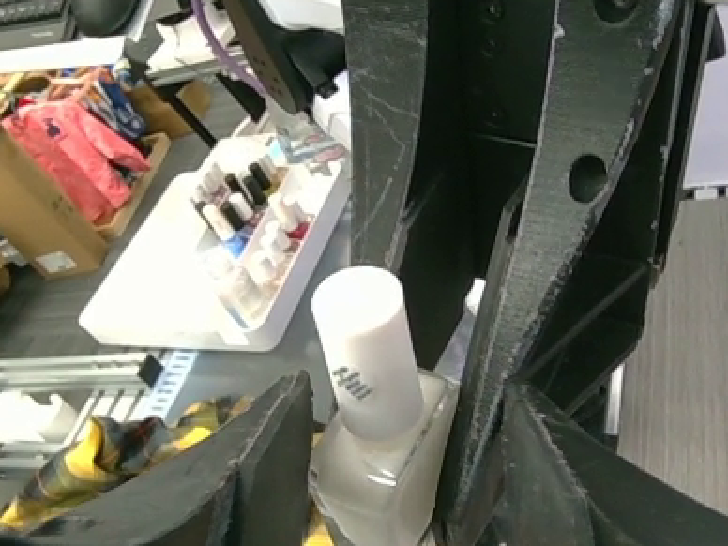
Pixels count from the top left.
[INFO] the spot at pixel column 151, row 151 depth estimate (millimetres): 2954
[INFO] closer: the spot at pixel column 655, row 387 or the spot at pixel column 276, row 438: spot at pixel column 276, row 438
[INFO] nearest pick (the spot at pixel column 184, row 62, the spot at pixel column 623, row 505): spot at pixel column 623, row 505
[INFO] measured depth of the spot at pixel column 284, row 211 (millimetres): 832
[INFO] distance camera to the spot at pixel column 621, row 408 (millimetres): 570
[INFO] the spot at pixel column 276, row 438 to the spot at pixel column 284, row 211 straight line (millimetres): 730
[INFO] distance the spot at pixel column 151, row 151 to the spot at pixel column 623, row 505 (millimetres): 3042
